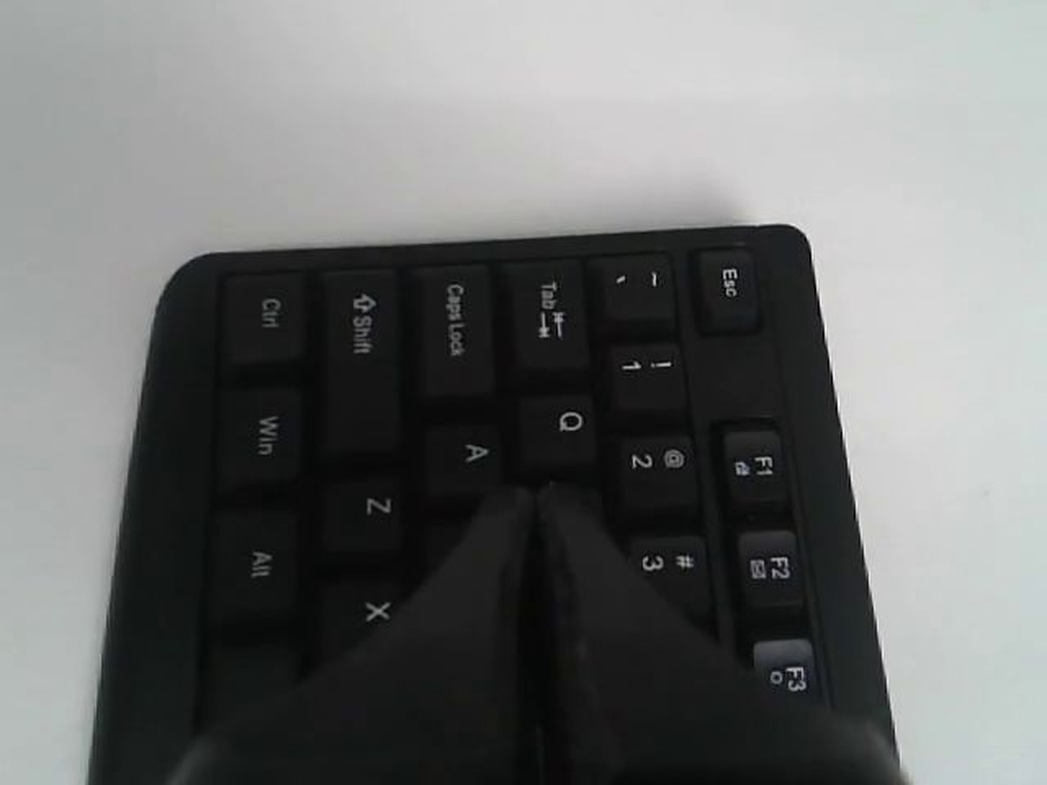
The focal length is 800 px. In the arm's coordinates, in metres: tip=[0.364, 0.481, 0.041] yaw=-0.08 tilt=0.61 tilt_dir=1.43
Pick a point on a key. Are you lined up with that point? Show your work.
Key: at (362, 342)
Going straight down, the gripper lands at: (515, 580)
Error right in the image ≈ -0.033 m
Error up in the image ≈ 0.046 m
Image right, in the arm's axes = (cos(yaw), sin(yaw)) = (cos(-0.08), sin(-0.08)) = (0.997, -0.080)
Image up, in the arm's axes = (-sin(yaw), cos(yaw)) = (0.080, 0.997)
Move = error right × image right + error up × image up = -0.033 × (0.997, -0.080) + 0.046 × (0.080, 0.997) = (-0.029, 0.049) m
Goal = tip + move = (0.364, 0.481) + (-0.029, 0.049) = (0.335, 0.530) m
Length of the move = √((-0.029)² + 0.049²) = 0.057 m
Lined up (within 0.02 m)? 0.057 ≥ 0.02, so no
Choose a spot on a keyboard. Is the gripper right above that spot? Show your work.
Keyboard: at (339, 396)
Going straight down, the gripper lands at: (515, 580)
Error right in the image ≈ -0.037 m
Error up in the image ≈ 0.034 m
Image right, in the arm's axes = (cos(yaw), sin(yaw)) = (cos(-0.08), sin(-0.08)) = (0.997, -0.080)
Image up, in the arm's axes = (-sin(yaw), cos(yaw)) = (0.080, 0.997)
Move = error right × image right + error up × image up = -0.037 × (0.997, -0.080) + 0.034 × (0.080, 0.997) = (-0.034, 0.037) m
Goal = tip + move = (0.364, 0.481) + (-0.034, 0.037) = (0.330, 0.518) m
Length of the move = √((-0.034)² + 0.037²) = 0.050 m
Lined up (within 0.02 m)? 0.050 ≥ 0.02, so no
